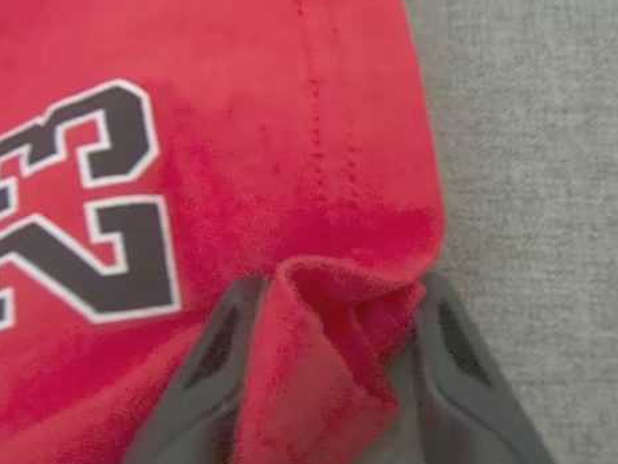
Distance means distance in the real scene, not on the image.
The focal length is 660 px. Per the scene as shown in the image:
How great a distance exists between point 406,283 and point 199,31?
61 mm

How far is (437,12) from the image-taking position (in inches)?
4.79

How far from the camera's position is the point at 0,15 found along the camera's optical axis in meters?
0.132

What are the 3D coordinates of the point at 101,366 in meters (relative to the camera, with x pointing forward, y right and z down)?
(0.096, -0.030, 0.020)

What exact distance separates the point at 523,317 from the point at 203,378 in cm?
4.8

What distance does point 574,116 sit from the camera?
10.9 centimetres

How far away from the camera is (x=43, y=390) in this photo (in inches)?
3.76

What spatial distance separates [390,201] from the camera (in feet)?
0.347

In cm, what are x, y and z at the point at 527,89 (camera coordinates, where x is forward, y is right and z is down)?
(11.2, 3.8, -2.5)

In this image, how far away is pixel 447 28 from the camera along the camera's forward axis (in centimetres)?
12.0

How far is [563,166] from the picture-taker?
105 millimetres

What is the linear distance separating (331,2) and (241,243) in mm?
51

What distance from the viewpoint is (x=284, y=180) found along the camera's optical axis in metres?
0.108

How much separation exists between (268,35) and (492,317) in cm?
6.4

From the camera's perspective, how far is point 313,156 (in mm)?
110

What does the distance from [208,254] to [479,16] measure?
0.066 meters

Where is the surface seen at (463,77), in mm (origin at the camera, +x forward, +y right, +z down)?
(115, 27, -27)
